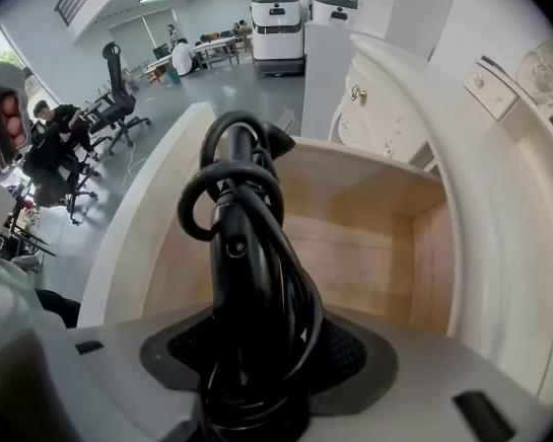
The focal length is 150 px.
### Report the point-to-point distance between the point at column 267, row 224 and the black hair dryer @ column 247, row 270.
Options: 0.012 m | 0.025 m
0.025 m

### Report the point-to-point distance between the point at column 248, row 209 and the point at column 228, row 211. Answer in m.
0.011 m

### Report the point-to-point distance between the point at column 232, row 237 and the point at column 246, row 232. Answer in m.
0.007 m

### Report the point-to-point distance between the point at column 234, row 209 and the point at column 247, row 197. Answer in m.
0.009 m

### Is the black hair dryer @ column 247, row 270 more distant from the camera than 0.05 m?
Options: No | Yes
Yes

